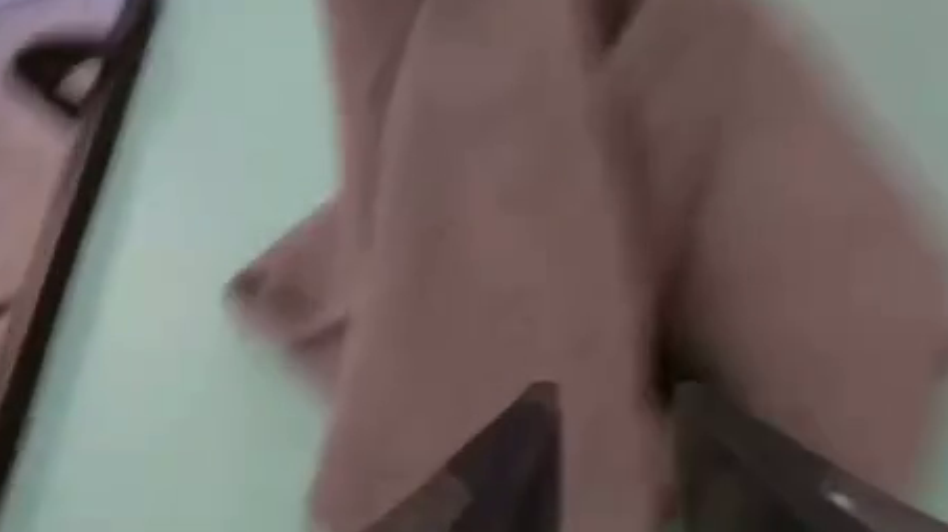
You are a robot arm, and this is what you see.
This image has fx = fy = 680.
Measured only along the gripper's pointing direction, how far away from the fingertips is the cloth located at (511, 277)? approx. 6.9 centimeters
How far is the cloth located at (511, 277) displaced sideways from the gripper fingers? left: 2.1 centimeters
